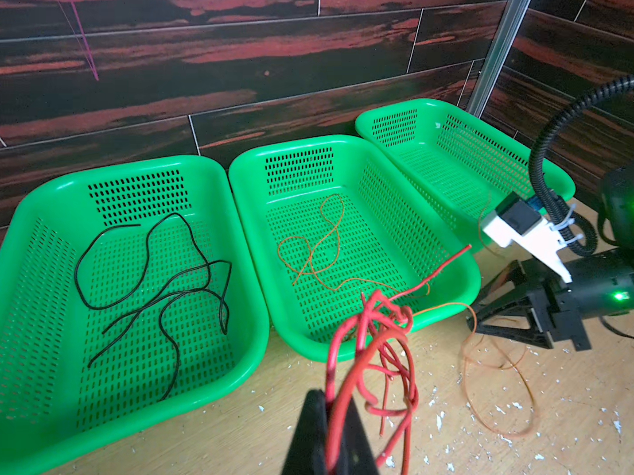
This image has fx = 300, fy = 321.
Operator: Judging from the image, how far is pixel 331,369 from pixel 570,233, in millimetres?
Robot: 312
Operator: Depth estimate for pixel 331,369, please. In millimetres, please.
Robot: 96
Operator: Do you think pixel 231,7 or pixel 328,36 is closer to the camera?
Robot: pixel 231,7
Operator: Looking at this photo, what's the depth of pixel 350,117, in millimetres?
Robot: 639
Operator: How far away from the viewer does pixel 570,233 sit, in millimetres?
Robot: 284
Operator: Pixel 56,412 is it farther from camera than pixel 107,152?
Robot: no
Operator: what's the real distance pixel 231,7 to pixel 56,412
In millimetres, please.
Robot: 507
